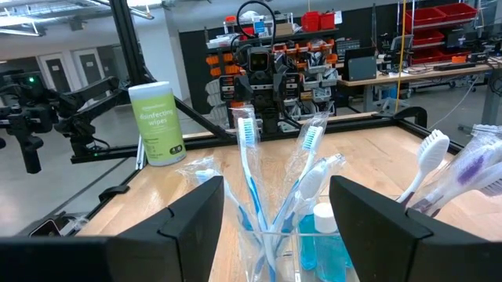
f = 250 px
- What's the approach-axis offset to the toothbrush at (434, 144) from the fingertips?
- 70 millimeters in the pointing direction.
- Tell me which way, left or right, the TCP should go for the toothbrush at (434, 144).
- Right, I think.
